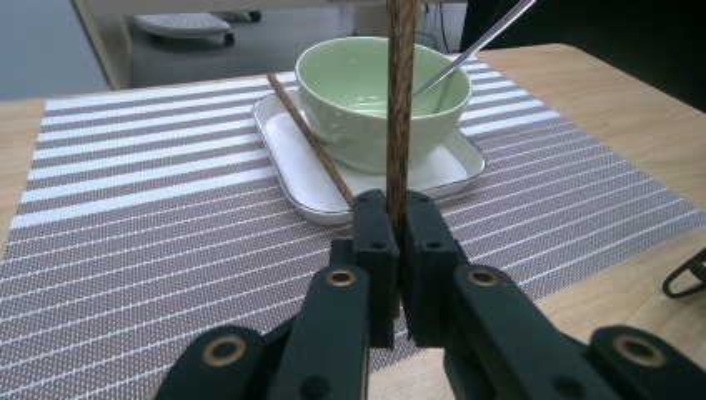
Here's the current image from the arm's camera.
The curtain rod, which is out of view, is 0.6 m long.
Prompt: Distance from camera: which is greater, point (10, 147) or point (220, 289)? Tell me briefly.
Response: That would be point (10, 147).

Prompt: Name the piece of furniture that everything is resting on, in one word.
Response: Table

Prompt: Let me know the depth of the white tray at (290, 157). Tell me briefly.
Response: About 27.5 cm from the camera.

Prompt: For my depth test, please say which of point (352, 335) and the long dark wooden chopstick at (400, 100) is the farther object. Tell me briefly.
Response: It would be the long dark wooden chopstick at (400, 100).

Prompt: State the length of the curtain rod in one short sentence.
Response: The curtain rod is 0.6 m long.

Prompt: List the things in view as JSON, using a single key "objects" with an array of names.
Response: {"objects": ["gripper", "chopstick", "chopstick", "bowl", "metal utensil", "tray", "striped placemat", "table"]}

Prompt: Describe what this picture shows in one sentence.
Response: A black gripper holds a brown wooden chopstick in front of a pale green bowl and a second chopstick on a white tray, which rests on a striped placemat on a wooden table.

